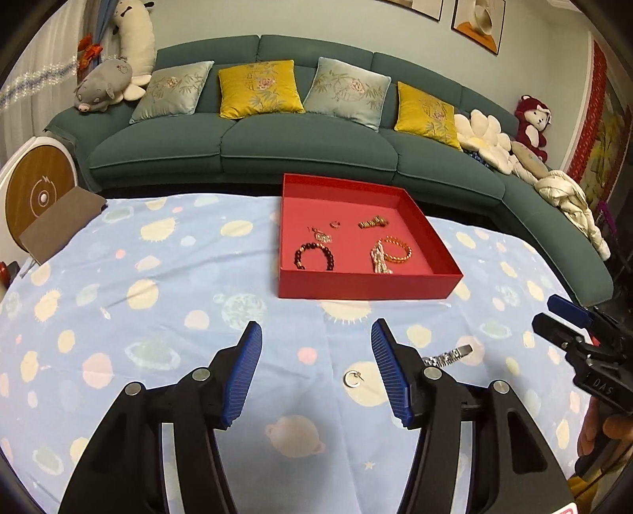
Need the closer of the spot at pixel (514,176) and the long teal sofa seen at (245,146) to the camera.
long teal sofa seen at (245,146)
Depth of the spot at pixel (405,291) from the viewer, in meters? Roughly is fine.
0.30
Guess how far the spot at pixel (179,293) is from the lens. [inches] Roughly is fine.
10
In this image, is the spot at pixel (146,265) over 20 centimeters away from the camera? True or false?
true
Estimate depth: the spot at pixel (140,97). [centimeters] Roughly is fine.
86
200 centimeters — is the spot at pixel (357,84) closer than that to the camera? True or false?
true
